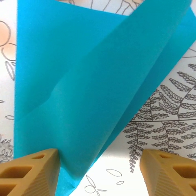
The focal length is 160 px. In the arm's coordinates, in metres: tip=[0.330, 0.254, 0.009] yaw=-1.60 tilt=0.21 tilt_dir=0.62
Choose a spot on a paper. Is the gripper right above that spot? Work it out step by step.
Paper: at (93, 81)
Going straight down, the gripper lands at: (102, 156)
Offset right in the picture ≈ -0.004 m
Offset up in the picture ≈ 0.044 m
Picture right, in the arm's axes = (cos(yaw), sin(yaw)) = (cos(-1.60), sin(-1.60)) = (-0.029, -1.000)
Picture up, in the arm's axes = (-sin(yaw), cos(yaw)) = (1.000, -0.029)
Move = offset right × picture right + offset up × picture up = -0.004 × (-0.029, -1.000) + 0.044 × (1.000, -0.029) = (0.044, 0.003) m
Target = tip + move = (0.330, 0.254) + (0.044, 0.003) = (0.374, 0.257) m
Distance to move = √(0.044² + 0.003²) = 0.044 m
Lined up (within 0.02 m)? 0.044 ≥ 0.02, so no
